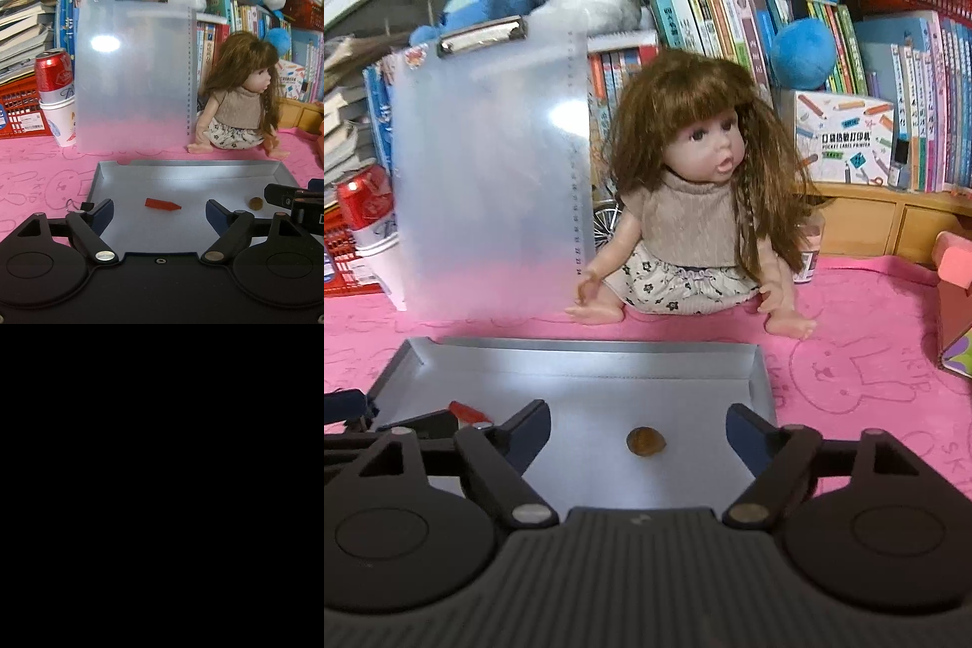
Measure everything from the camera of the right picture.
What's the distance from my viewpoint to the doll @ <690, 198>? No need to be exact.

Looking through the camera, the doll @ <690, 198> is about 294 mm away.

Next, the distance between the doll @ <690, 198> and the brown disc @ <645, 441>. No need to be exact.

distance from the doll @ <690, 198> to the brown disc @ <645, 441> is roughly 193 mm

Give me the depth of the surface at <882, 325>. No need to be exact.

By my estimate, the surface at <882, 325> is 303 mm from the camera.

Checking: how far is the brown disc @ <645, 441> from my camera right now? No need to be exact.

The brown disc @ <645, 441> sits 227 mm from the camera.

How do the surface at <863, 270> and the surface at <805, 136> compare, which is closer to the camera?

Of the two, the surface at <863, 270> and the surface at <805, 136>, the one nearest the camera is the surface at <805, 136>.

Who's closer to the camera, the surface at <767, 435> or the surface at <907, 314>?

In this photo, of the surface at <767, 435> and the surface at <907, 314>, the one closer to the camera is the surface at <767, 435>.

